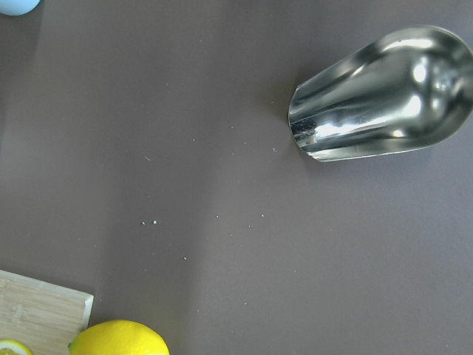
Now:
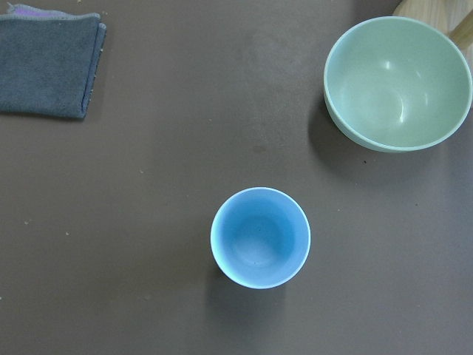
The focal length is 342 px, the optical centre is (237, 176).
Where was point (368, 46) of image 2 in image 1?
out of view
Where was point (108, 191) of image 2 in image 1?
out of view
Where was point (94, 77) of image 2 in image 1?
out of view
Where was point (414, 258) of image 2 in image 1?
[176, 36]
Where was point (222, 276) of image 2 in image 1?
out of view
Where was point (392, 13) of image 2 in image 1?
out of view
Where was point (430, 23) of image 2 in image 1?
out of view
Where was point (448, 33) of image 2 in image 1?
out of view
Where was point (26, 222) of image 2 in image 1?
out of view
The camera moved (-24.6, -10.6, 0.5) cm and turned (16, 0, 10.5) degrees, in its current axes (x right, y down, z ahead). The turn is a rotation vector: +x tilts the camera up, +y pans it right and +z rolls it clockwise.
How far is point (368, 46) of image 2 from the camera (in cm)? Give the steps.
Same point in image 1: out of view, so can't triangulate
Estimated depth ≈ 35.1 cm
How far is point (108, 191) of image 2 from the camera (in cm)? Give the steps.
Same point in image 1: out of view, so can't triangulate
Estimated depth ≈ 36.1 cm
